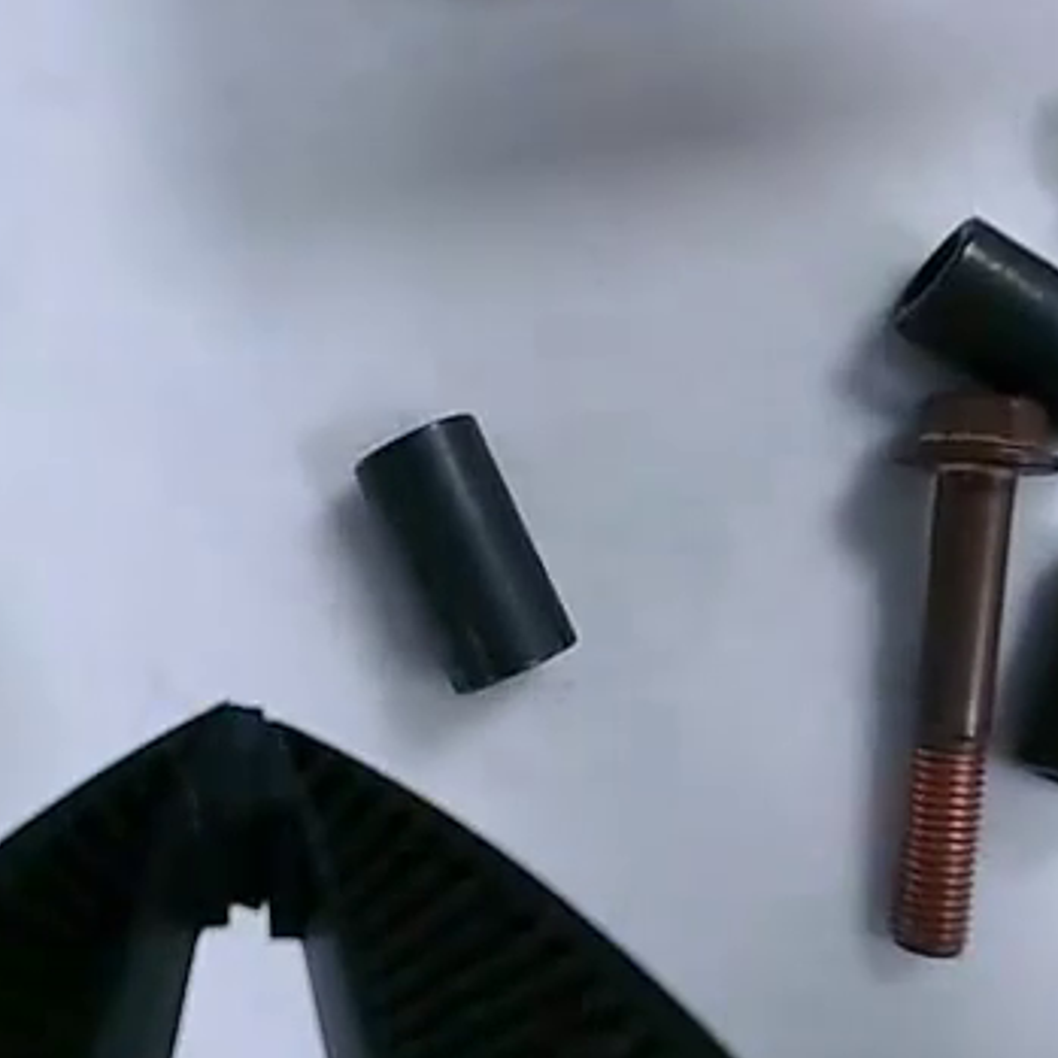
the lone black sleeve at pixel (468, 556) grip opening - 0.017 m
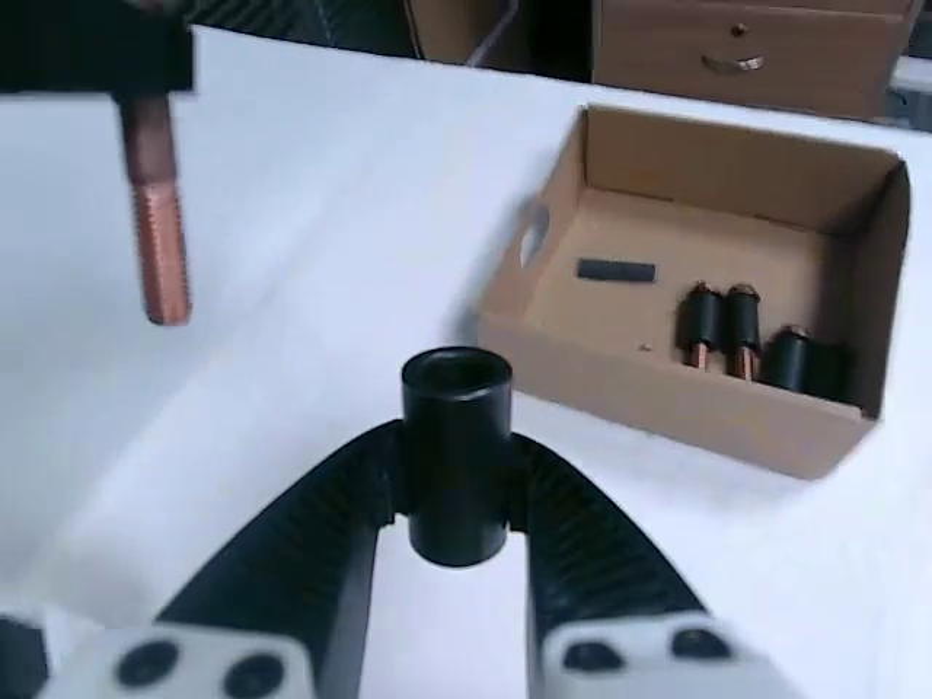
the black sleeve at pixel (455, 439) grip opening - 0.024 m
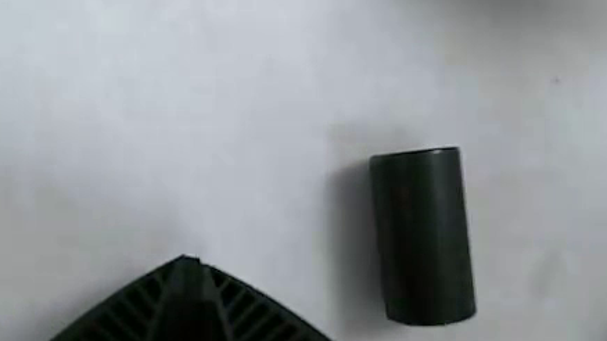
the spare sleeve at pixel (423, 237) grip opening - 0.018 m
